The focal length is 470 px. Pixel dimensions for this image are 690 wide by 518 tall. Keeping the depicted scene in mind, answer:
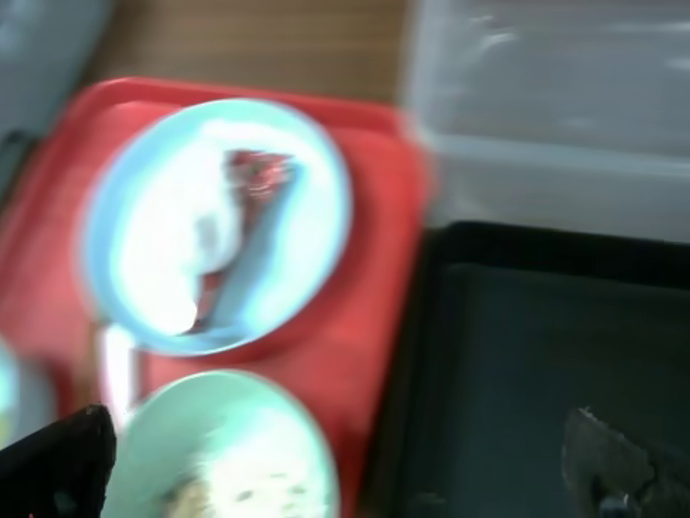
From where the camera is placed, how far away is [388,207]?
0.31 metres

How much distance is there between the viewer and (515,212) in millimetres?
250

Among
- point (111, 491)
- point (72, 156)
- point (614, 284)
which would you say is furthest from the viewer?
point (72, 156)

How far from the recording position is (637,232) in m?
0.24

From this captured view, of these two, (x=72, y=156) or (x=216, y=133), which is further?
(x=72, y=156)

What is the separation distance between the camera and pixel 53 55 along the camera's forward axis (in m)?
0.39

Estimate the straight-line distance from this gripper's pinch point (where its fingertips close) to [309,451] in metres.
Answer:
0.16

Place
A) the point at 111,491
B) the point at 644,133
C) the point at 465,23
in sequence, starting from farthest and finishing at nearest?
the point at 465,23, the point at 644,133, the point at 111,491

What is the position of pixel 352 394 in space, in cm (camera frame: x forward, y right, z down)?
(27.0, 0.5, 7.8)

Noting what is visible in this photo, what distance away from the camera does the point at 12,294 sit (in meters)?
0.34

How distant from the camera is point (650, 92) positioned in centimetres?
30.2

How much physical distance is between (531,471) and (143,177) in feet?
1.03

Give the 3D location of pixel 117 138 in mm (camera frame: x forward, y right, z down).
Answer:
(370, -183, -97)

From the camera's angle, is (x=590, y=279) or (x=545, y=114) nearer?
(x=590, y=279)

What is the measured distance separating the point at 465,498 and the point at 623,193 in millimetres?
168

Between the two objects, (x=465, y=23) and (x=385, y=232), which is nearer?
(x=385, y=232)

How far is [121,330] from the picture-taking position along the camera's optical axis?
289 mm

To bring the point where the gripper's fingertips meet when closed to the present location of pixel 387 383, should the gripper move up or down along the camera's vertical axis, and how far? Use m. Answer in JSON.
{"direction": "down", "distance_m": 0.036}

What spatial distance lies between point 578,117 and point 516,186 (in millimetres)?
123

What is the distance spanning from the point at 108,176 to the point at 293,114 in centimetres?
14.1

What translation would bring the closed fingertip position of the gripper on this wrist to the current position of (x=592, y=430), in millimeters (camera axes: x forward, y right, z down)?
(-10, 47, -4)

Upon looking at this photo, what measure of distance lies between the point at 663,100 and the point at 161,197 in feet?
1.13

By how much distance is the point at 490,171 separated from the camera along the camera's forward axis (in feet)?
0.70

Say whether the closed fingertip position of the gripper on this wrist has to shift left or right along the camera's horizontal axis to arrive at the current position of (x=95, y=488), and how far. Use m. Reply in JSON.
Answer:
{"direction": "left", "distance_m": 0.046}

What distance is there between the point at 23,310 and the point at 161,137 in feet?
0.52

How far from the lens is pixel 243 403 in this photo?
0.25 meters

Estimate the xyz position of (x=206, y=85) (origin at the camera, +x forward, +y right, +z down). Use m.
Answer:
(0.355, -0.106, -0.133)
